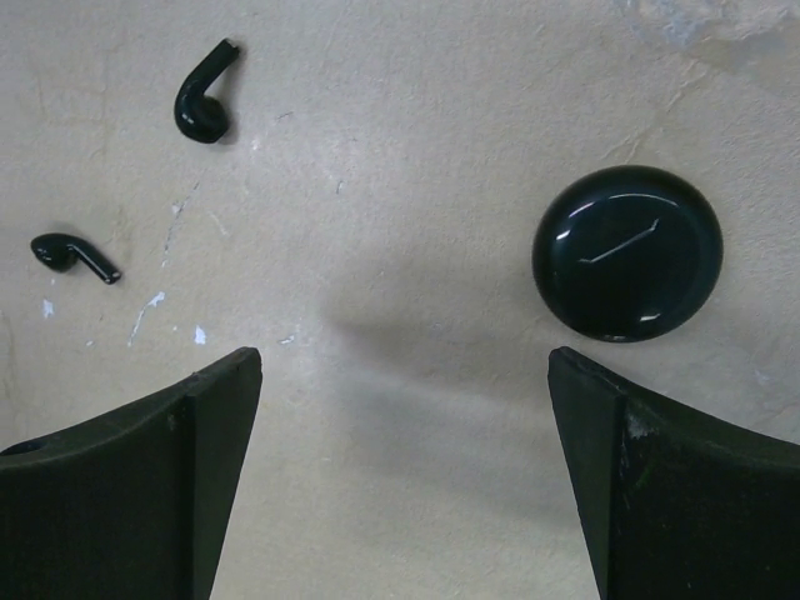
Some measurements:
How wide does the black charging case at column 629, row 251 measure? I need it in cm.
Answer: approx. 4.8 centimeters
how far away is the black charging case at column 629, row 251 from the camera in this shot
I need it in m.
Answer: approx. 0.128 meters
